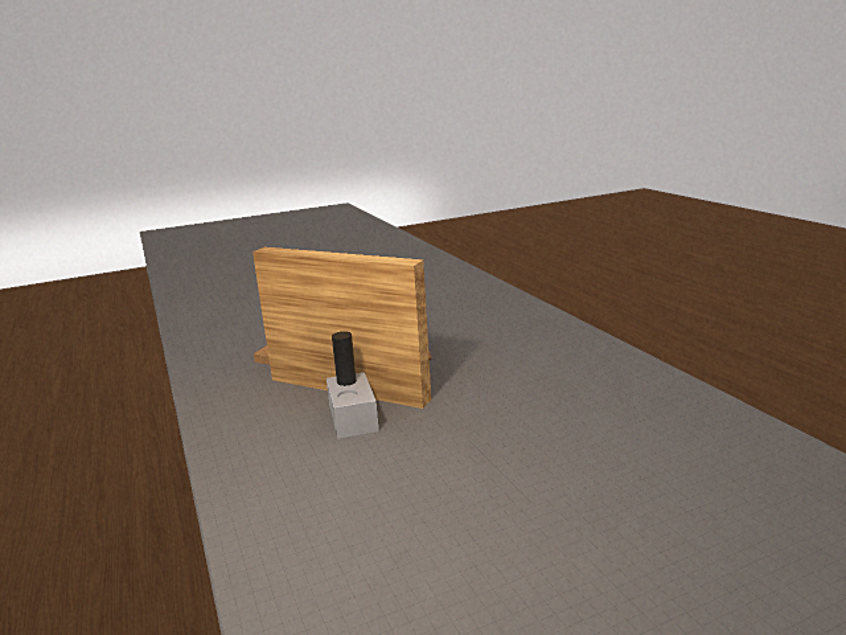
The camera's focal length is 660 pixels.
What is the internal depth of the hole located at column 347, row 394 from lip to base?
0.3 centimeters
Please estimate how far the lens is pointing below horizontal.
21 deg
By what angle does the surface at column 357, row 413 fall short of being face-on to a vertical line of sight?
90 deg
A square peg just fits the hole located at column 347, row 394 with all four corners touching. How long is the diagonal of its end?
2.1 centimeters
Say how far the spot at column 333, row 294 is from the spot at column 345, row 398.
11.5 centimeters
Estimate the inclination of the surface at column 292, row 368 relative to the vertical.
0 deg
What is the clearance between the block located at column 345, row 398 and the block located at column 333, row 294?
0.5 centimeters
